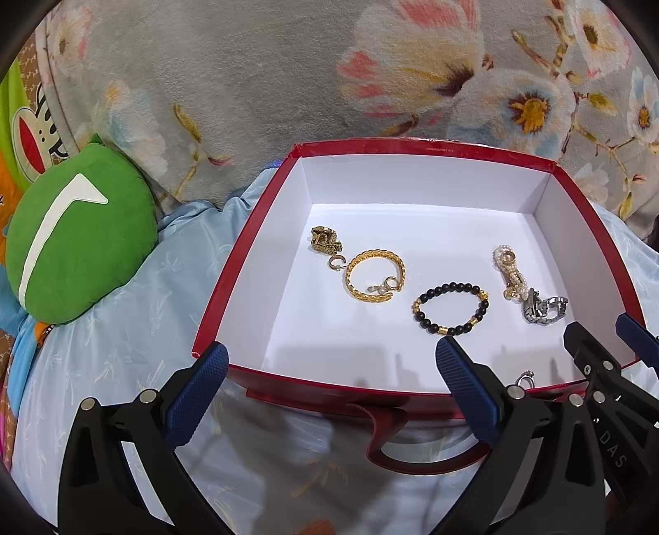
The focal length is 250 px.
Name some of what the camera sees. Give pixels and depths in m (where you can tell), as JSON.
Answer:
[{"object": "green cushion", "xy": [82, 239]}, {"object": "light blue sheet", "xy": [124, 350], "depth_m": 0.213}, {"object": "silver watch", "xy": [544, 309], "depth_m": 0.180}, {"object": "floral grey blanket", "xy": [288, 82], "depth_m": 0.245}, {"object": "red box", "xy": [239, 268], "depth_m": 0.175}, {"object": "black bead bracelet", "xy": [451, 307]}]

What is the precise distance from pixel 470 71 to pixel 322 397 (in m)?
0.36

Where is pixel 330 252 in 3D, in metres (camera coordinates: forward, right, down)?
(0.268, 0.001, -0.015)

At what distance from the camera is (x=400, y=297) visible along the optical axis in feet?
0.74

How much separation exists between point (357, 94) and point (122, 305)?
1.349 feet

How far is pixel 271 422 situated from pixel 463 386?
14.3 centimetres

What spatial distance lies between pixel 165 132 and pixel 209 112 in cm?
8.4

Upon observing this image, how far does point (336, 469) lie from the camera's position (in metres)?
0.13

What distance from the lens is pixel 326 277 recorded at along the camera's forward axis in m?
0.25

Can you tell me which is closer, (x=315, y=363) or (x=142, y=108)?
(x=315, y=363)

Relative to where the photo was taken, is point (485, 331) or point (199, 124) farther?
point (199, 124)

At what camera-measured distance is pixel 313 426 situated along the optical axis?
15.5 centimetres

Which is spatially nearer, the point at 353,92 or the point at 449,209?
the point at 353,92

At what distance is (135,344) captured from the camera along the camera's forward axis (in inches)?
8.59

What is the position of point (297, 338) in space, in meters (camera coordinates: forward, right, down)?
(0.215, -0.028, 0.063)

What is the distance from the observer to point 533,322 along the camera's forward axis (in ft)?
0.59

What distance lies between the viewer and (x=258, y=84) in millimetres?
243

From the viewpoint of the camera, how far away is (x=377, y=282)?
9.38 inches
